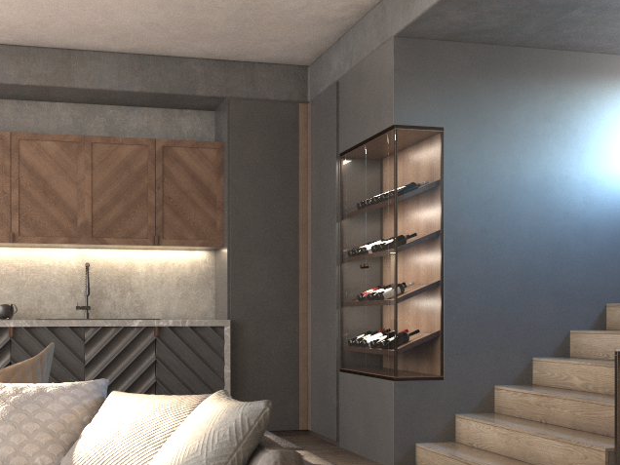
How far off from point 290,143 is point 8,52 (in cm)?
232

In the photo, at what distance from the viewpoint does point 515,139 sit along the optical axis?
5.89 m

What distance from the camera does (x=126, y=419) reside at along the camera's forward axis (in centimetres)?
288

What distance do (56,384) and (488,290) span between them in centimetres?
335

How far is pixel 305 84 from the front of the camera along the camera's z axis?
7.31 metres

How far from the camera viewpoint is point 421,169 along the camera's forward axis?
5.66 meters

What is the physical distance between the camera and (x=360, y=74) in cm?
622

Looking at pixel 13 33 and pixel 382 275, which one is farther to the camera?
pixel 13 33

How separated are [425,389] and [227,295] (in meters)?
2.05

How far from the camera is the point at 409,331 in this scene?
18.1 ft

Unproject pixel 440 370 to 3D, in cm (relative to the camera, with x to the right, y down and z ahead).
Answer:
(84, 89, 557)

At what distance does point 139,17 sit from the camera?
6085mm

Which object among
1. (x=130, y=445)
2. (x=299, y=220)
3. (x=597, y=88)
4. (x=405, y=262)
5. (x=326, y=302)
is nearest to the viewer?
(x=130, y=445)

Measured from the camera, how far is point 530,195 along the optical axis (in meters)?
5.89

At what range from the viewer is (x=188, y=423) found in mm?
2086

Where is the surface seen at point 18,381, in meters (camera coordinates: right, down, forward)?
(-1.50, 0.76, 4.27)

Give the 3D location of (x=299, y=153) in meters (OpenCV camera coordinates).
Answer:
(-0.09, -0.64, 7.21)

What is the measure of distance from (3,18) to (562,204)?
404 cm

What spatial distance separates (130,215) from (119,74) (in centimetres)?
110

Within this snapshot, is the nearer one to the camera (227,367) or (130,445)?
(130,445)

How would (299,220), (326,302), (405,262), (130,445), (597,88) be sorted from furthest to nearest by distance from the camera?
(299,220) → (326,302) → (597,88) → (405,262) → (130,445)

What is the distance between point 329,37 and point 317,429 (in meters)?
3.02
